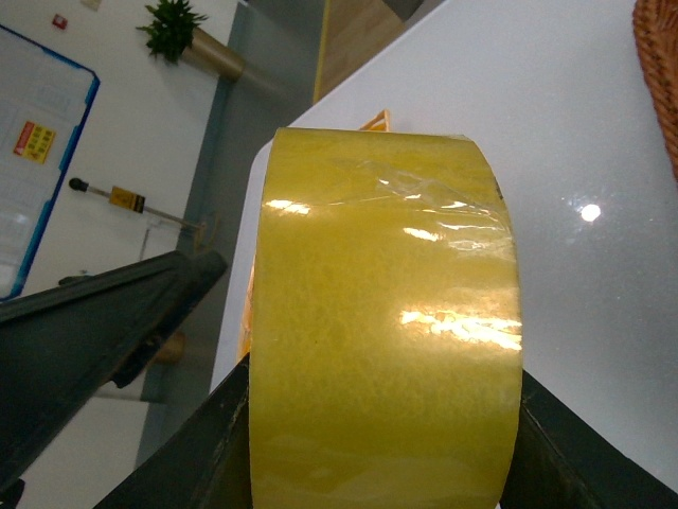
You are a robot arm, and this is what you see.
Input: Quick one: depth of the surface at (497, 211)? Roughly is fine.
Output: 79mm
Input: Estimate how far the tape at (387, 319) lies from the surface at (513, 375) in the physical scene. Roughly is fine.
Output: 23mm
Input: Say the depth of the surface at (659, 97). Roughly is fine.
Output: 270mm
